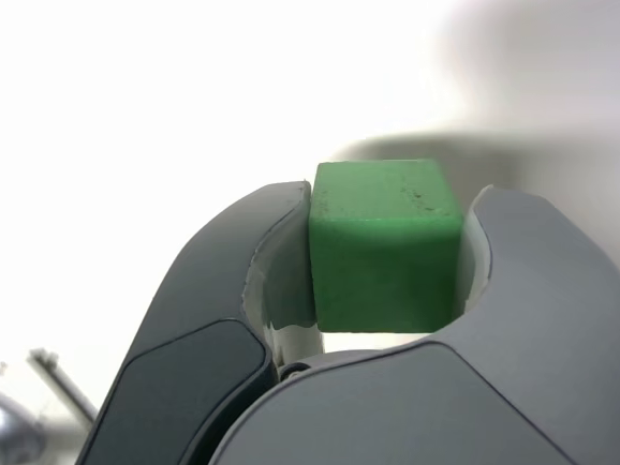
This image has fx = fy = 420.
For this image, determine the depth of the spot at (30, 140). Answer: roughly 0.229 m
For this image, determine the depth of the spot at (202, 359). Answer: roughly 0.069 m
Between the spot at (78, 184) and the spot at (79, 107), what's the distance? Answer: roughly 0.047 m
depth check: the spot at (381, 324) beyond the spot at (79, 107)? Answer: no
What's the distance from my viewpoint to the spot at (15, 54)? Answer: roughly 0.205 m
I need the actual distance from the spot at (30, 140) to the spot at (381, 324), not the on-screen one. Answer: roughly 0.223 m
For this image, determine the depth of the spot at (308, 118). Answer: roughly 0.187 m
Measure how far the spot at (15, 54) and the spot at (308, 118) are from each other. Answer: roughly 0.151 m
